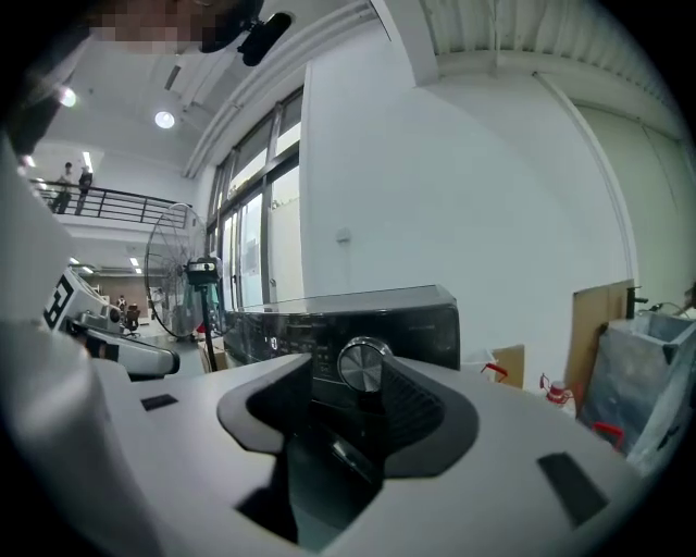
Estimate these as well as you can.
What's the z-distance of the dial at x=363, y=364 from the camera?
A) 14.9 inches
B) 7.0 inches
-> B
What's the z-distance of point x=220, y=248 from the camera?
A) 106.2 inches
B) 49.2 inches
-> A
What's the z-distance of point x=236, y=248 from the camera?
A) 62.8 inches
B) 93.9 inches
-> B
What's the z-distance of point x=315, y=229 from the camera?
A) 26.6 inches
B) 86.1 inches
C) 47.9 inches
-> C
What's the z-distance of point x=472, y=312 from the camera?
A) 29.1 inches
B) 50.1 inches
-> A
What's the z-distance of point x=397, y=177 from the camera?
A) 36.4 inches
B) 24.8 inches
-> A
